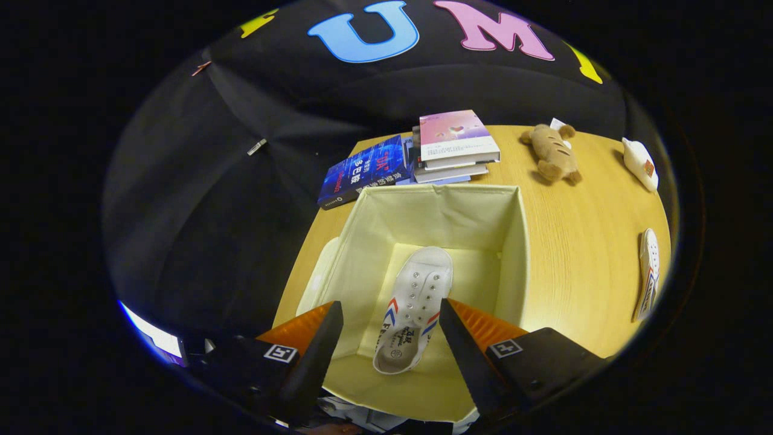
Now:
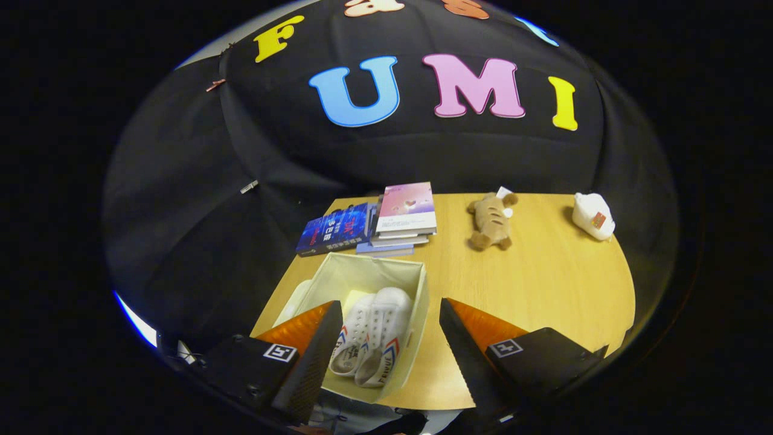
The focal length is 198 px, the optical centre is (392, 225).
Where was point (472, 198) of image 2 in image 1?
[521, 130]
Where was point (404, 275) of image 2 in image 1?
[483, 210]
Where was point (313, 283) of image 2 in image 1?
[343, 240]
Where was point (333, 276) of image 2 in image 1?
[371, 224]
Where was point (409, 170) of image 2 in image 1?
[442, 102]
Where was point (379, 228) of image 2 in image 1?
[424, 157]
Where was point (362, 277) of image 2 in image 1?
[415, 222]
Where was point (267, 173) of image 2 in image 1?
[274, 129]
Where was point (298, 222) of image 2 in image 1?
[317, 174]
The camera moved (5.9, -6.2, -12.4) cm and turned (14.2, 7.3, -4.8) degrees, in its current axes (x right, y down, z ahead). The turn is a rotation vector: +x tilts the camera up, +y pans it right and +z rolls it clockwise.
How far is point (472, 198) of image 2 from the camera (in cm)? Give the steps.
Match in image 1: (521, 130)
Lens distortion: too large to triangulate
Estimated depth ≈ 72.8 cm
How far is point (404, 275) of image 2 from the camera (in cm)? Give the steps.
Match in image 1: (483, 210)
Lens distortion: too large to triangulate
Estimated depth ≈ 35.3 cm
